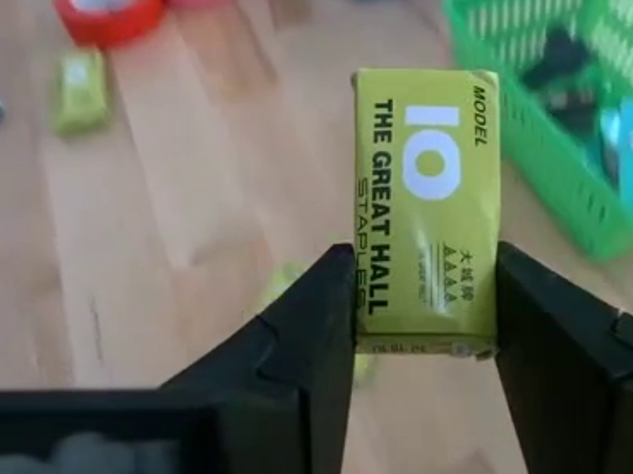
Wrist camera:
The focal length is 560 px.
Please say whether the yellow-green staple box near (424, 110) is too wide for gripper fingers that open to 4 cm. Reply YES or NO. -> NO.
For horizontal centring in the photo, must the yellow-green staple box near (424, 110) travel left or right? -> Left.
